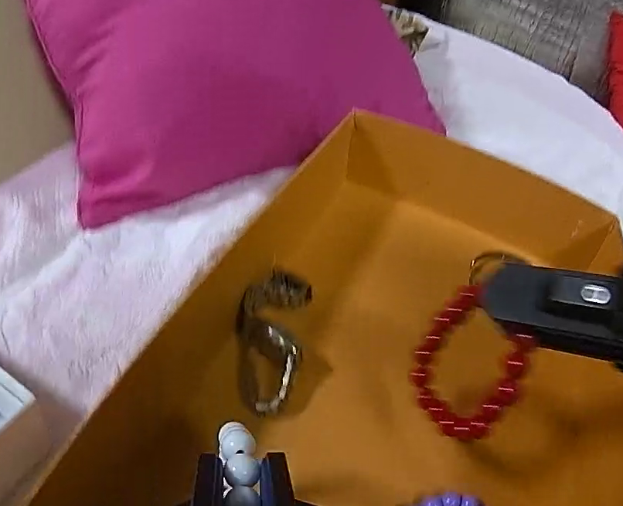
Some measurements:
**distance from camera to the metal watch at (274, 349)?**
210 millimeters.

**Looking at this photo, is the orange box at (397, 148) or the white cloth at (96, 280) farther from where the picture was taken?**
The orange box.

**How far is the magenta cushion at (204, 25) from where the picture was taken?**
278 millimeters.

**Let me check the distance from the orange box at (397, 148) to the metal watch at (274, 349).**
178 millimeters.

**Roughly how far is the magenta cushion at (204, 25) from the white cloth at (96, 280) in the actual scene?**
176 millimeters.

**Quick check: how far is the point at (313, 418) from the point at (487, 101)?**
519 millimeters.

